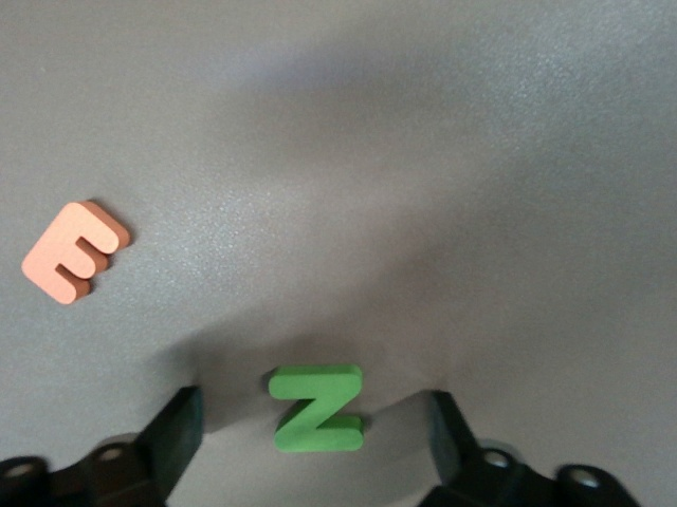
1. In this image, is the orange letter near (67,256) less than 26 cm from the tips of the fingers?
Yes
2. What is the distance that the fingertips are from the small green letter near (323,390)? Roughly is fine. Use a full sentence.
The Euclidean distance from the gripper fingertips to the small green letter near (323,390) is 3 cm.
